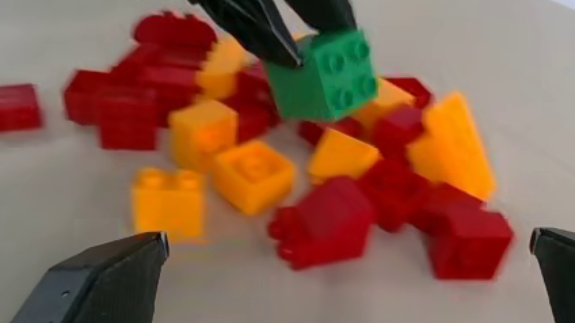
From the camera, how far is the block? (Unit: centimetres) 23.8 centimetres
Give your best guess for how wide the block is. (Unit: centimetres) 5.0 centimetres
